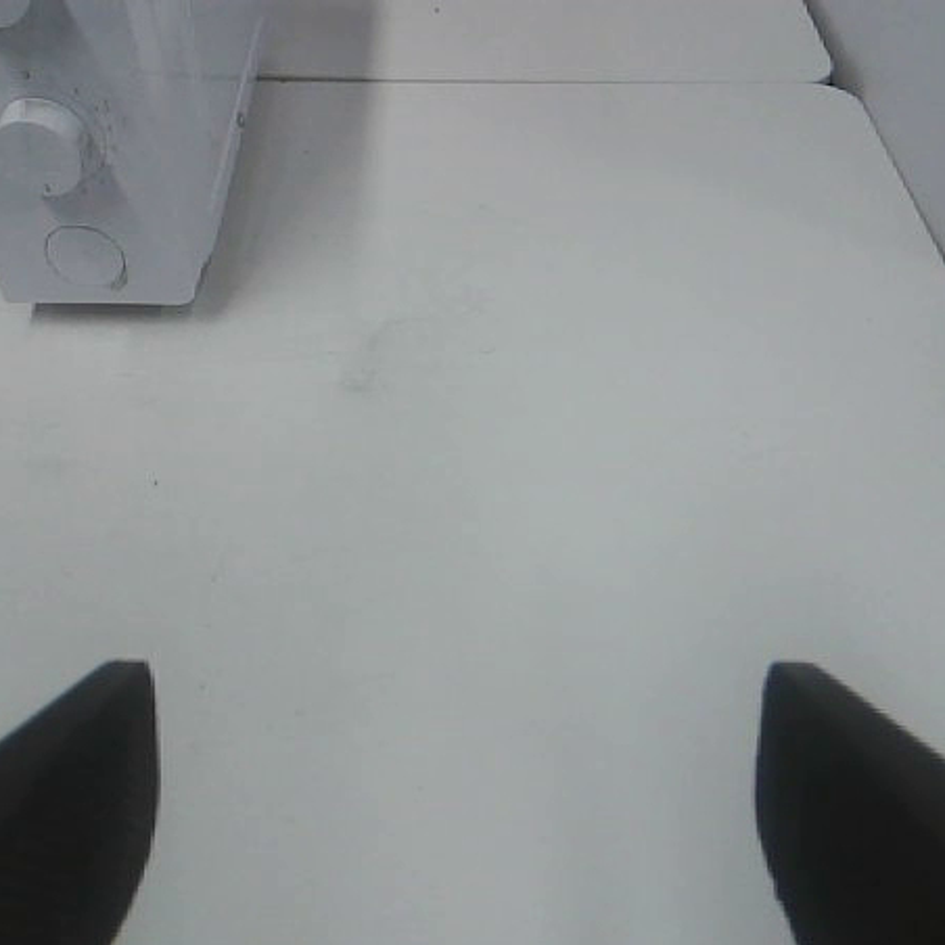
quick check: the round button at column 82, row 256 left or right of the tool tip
left
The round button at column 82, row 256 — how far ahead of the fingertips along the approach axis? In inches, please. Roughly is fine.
16 inches
